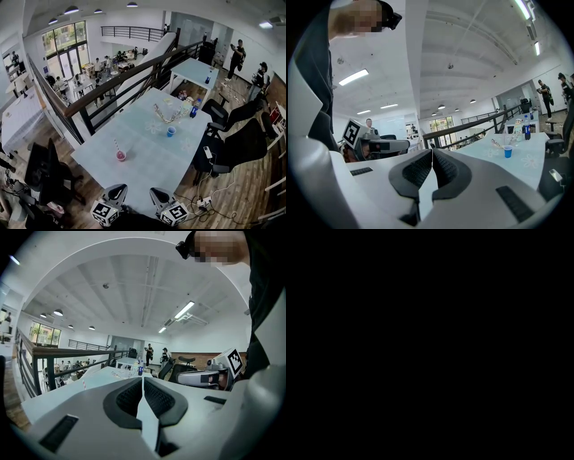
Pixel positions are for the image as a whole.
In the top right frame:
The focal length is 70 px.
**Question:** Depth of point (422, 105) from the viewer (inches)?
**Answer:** Roughly 231.4 inches from the viewpoint.

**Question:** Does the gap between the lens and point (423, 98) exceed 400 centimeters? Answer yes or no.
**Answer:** Yes

